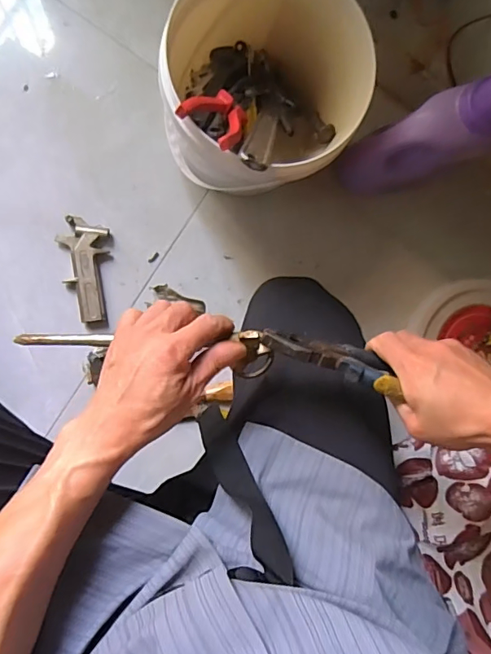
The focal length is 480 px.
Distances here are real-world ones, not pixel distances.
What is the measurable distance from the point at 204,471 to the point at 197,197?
39.1 cm

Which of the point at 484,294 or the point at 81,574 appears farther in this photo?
the point at 484,294

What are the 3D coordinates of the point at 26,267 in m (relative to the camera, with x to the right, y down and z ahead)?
(-0.301, -0.082, 0.653)

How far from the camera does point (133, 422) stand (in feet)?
1.223

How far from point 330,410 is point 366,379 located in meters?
0.075

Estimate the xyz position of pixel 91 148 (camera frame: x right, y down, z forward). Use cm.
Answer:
(-21.6, -25.1, 66.1)

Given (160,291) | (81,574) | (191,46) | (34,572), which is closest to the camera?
(34,572)

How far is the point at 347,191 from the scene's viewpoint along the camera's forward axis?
2.275 feet

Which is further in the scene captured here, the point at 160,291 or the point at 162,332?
the point at 160,291

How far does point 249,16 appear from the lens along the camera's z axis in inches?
23.40

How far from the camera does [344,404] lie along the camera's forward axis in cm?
48.3

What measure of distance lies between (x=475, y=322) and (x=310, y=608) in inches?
23.04

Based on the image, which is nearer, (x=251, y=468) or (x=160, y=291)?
(x=251, y=468)

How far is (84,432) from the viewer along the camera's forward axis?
0.375 meters

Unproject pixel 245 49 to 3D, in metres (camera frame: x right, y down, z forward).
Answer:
(0.000, -0.374, 0.631)

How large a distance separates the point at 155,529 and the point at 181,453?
1.010ft

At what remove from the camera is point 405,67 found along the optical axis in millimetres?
676

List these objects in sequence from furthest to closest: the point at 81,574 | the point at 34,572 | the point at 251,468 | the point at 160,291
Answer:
the point at 160,291 > the point at 251,468 > the point at 81,574 > the point at 34,572

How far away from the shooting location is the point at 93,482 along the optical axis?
1.170ft

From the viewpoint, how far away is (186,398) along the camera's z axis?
1.279 feet

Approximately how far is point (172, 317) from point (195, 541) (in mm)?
178

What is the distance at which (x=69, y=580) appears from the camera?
0.373m

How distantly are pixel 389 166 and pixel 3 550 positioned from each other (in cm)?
57.4
